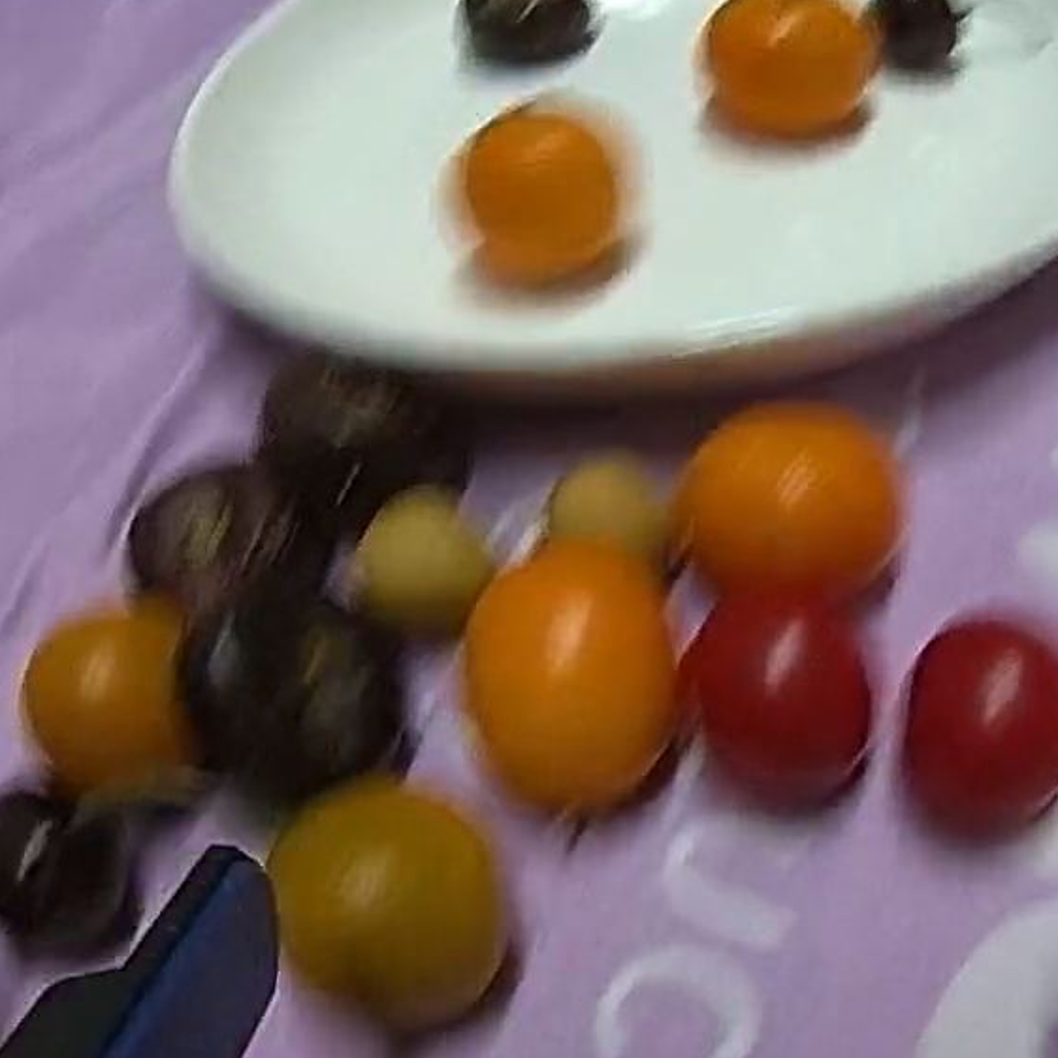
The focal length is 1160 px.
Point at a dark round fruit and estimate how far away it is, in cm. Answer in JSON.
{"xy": [345, 432], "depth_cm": 20.4}
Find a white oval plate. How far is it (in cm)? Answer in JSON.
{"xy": [315, 144], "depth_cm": 30.2}
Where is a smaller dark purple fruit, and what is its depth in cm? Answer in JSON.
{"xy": [53, 874], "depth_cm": 15.8}
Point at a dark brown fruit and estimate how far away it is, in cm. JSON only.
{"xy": [209, 533], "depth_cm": 20.4}
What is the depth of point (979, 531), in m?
0.210
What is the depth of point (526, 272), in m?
0.252
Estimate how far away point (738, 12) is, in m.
0.270
